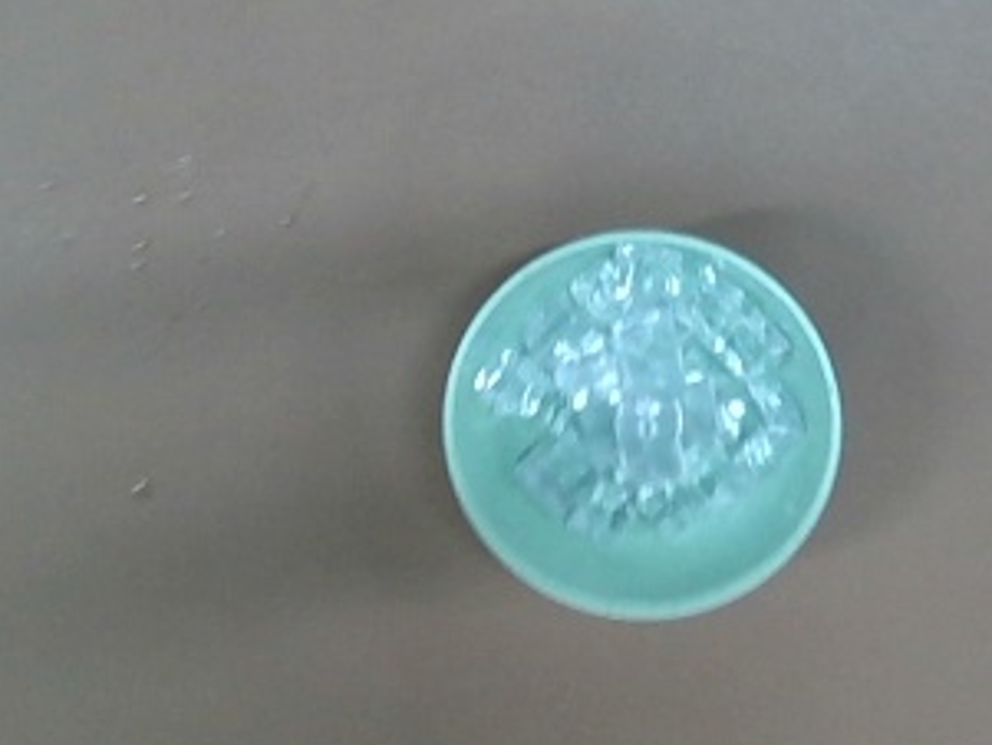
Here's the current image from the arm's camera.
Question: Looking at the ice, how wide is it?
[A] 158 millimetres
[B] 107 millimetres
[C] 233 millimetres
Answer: [B]

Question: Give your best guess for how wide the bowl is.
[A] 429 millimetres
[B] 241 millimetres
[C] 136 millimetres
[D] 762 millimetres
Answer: [C]

